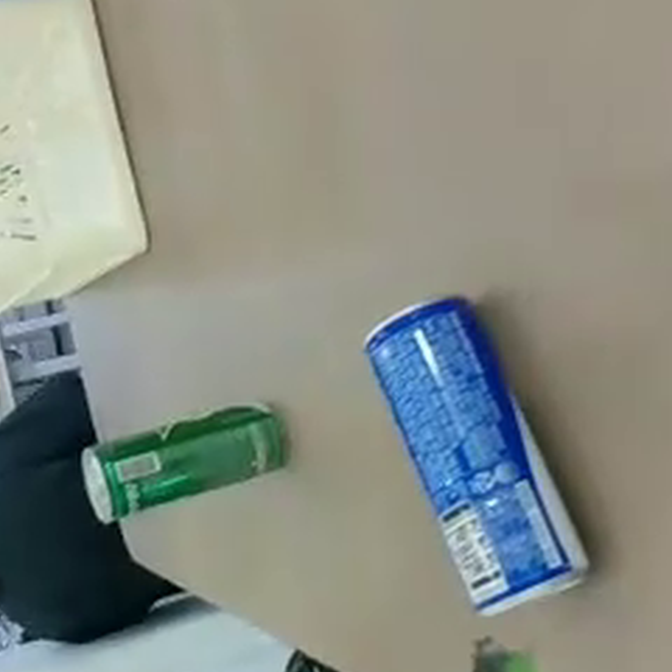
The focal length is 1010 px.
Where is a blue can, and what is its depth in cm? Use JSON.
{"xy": [508, 527], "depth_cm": 39.6}
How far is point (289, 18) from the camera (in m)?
0.539
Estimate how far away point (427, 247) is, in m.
0.477
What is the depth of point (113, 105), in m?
0.853
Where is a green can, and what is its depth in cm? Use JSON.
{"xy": [233, 443], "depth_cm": 68.4}
